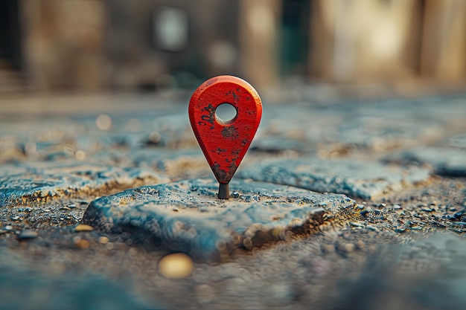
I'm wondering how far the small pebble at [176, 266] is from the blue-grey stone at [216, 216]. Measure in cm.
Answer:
4.2 centimeters
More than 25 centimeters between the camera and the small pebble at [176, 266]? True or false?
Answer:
True
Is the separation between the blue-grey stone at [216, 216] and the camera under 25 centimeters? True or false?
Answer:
False
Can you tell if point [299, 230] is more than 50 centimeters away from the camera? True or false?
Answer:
False
